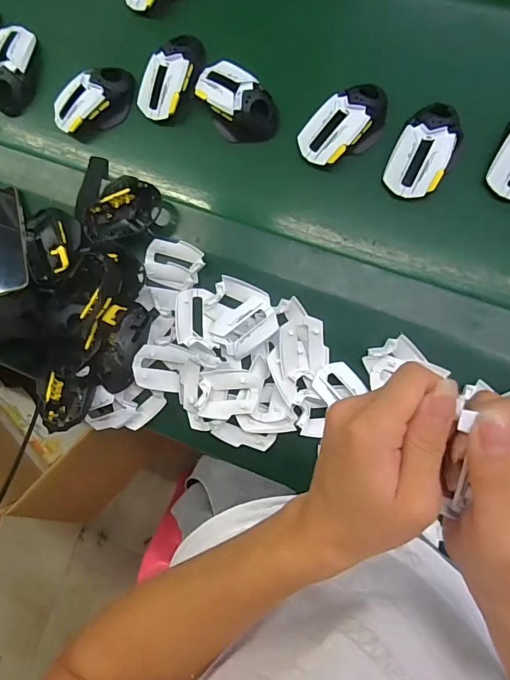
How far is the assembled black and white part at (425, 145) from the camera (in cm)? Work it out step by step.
Opposite edges: (445, 104), (401, 198)
Real size: about 12.5 cm
Size in pixels = sqrt((445 - 401)^2 + (198 - 104)^2) = 104 px
Focal length: about 440 px
Depth = focal length * real size / size in pixels = 440 * 12.5 / 104 = 52.9 cm
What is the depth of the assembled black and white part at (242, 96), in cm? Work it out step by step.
Opposite edges: (213, 63), (265, 141)
Real size: about 12.2 cm
Size in pixels = sqrt((265 - 213)^2 + (141 - 63)^2) = 94 px
Depth = focal length * real size / size in pixels = 440 * 12.2 / 94 = 57.1 cm
